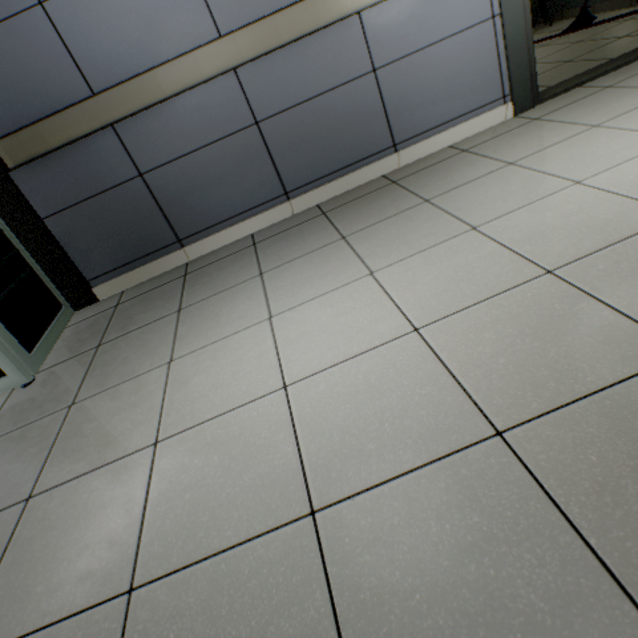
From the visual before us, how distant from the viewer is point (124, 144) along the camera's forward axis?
2.55 meters

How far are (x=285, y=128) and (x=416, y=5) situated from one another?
3.48ft

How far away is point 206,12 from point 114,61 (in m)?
0.59

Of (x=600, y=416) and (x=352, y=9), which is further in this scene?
(x=352, y=9)

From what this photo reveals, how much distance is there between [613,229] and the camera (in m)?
1.57

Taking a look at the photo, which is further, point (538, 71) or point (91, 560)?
point (538, 71)

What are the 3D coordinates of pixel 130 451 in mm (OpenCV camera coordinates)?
(-677, 471, 1522)

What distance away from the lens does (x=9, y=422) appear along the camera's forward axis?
2.02 meters

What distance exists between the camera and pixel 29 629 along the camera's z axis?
1097 millimetres

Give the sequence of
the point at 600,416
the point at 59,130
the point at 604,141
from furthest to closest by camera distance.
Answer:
the point at 59,130
the point at 604,141
the point at 600,416

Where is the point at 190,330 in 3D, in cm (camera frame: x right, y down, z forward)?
(-65, 5, 211)

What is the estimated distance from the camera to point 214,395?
63.4 inches

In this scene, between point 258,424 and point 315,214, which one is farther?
point 315,214

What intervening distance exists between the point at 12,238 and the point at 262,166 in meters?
1.67

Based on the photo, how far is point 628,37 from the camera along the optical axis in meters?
3.53

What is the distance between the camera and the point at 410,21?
255 centimetres

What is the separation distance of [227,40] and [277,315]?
5.48 ft

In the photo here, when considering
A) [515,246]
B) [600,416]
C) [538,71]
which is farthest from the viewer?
[538,71]

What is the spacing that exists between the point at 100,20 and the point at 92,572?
2628 mm

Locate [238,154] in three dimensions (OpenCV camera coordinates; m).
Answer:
(-0.53, -1.08, 2.72)

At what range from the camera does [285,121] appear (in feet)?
8.79

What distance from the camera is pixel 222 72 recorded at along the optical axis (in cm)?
242

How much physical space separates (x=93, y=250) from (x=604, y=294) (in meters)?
2.86
